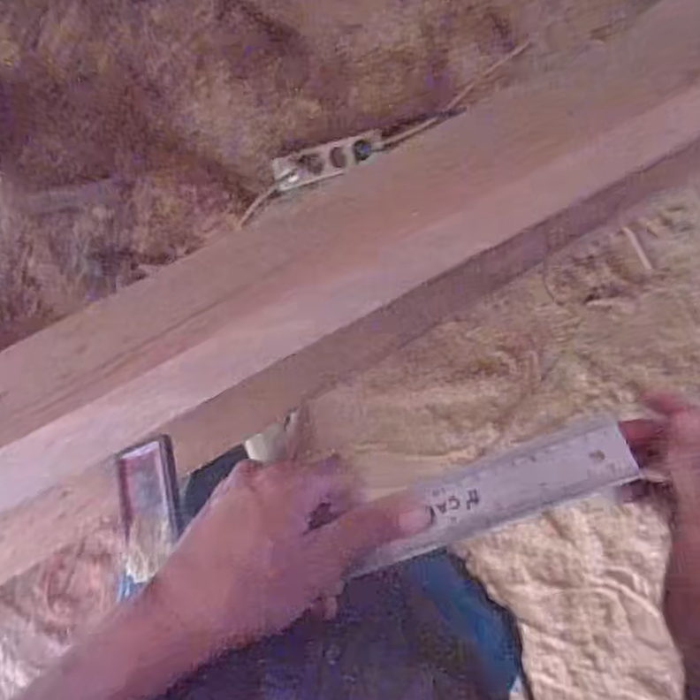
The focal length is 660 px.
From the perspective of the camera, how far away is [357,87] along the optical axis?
1.118 m

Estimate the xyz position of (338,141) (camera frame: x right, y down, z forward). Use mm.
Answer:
(-20, -351, 1111)

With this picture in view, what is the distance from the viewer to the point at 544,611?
4.266 feet

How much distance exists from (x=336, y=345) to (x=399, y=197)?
29.4 cm

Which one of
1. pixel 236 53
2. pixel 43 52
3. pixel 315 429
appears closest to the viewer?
pixel 43 52

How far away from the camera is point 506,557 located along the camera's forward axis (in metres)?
1.288

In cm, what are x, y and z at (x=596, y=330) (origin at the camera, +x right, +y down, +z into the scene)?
(49.6, -4.0, 132.9)

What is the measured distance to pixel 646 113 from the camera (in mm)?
1307

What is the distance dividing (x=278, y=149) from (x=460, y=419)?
60.2 centimetres

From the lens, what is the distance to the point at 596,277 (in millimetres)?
1321

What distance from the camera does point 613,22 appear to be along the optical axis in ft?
4.069

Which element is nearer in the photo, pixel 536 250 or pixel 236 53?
pixel 236 53

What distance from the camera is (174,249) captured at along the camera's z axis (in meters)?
1.070

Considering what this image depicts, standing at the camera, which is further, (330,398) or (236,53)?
(330,398)

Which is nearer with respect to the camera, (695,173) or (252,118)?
(252,118)

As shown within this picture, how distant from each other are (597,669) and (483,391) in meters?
0.582

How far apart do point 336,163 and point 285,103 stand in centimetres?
12.6

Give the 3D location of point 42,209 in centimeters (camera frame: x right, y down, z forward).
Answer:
(-47.3, -21.6, 101.6)

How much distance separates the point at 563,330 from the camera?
4.334 ft

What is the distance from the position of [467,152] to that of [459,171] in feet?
0.144

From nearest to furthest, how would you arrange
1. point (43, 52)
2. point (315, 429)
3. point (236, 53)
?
point (43, 52) → point (236, 53) → point (315, 429)

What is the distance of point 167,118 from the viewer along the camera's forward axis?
1.065m

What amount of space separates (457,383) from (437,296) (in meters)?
0.173
